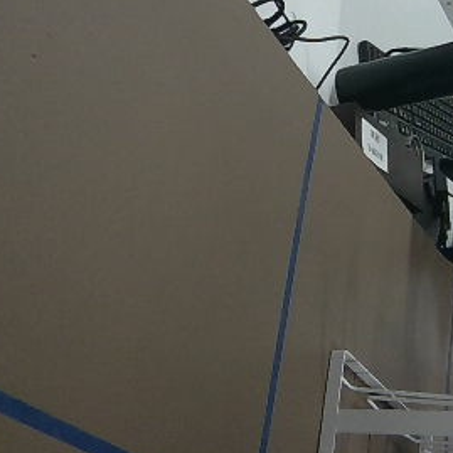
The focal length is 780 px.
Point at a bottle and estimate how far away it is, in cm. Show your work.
Position in the image: (445, 69)
Edge pixels: (416, 51), (427, 98)
Apparent size = sqrt((427 - 416)^2 + (98 - 51)^2) = 48 px
True size ≈ 6.5 cm
Distance from the camera = focal length * true size / apparent size = 780 * 6.5 / 48 = 105.6 cm
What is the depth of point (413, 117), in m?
1.274
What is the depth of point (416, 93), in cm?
104.0
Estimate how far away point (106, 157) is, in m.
0.509
